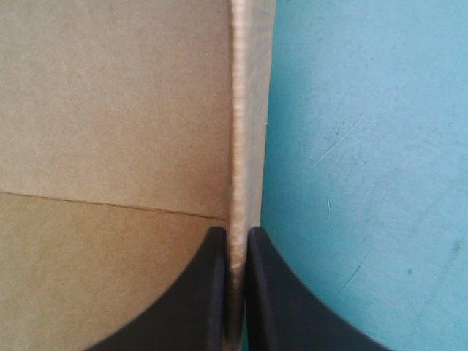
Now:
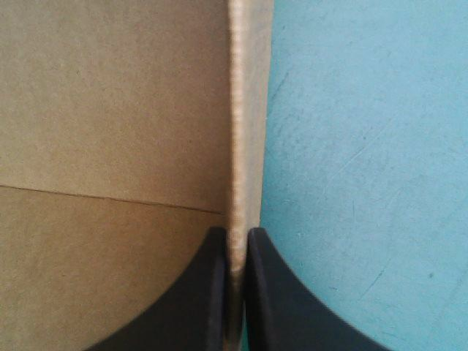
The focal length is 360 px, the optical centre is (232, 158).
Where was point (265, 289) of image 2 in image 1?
on the gripper
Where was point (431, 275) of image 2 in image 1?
[410, 271]
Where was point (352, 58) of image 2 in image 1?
[322, 55]
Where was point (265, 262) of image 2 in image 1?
on the gripper
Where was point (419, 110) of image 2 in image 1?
[392, 102]
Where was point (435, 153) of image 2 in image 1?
[410, 145]
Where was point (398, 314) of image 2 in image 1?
[377, 311]
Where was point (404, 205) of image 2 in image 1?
[379, 200]
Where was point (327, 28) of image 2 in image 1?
[297, 27]
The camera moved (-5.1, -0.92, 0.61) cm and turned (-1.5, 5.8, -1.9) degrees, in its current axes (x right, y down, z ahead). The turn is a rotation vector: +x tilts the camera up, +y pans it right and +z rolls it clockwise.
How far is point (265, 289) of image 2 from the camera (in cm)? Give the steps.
In image 1: it moves with the camera, so can't triangulate
Depth by eye ≈ 8.2 cm
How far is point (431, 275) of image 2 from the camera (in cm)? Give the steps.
In image 1: (410, 271)
Lens distortion: small
Without the rotation = (410, 271) rotated by (1.5, -5.8, 1.9) degrees = (362, 261)
Parallax in x = 362 - 431 = -69 px
Pixels from centre = 362 - 232 = 130 px
Depth = (focal length * move right - pixels from centre * move ahead) / parallax = (360 * (-5.1) - 130 * 0.61) / (-69) = (-1836 - 79.3) / (-69) = -1915.3 / (-69) = 27.8 cm
